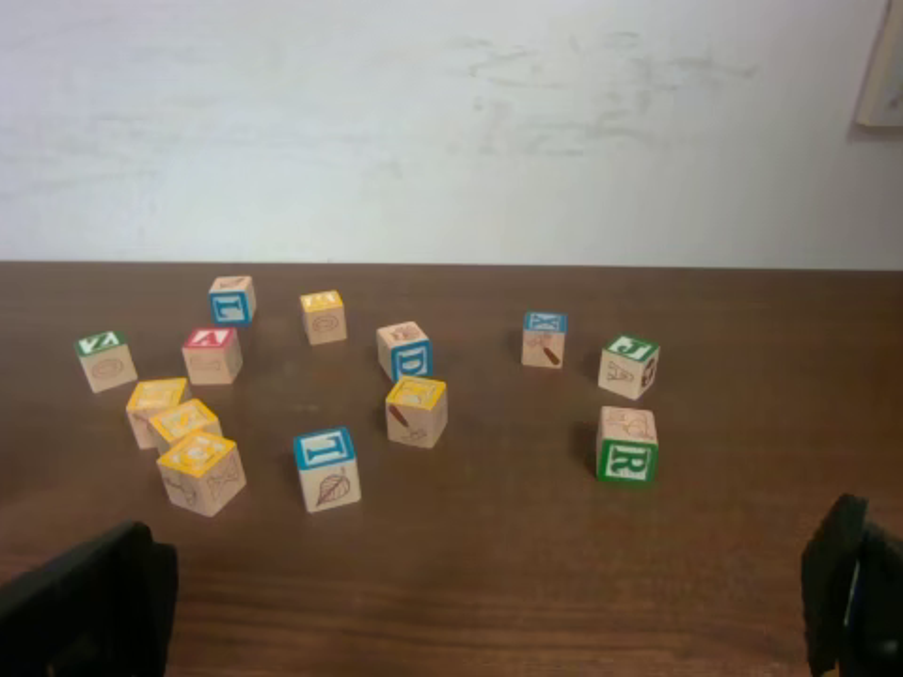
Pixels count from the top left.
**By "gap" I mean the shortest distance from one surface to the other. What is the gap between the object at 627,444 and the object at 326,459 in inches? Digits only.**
5.2

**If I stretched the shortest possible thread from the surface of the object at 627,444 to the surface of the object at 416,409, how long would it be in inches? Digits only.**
3.7

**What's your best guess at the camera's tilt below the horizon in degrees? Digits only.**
30

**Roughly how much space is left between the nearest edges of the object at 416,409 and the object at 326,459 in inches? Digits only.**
1.5

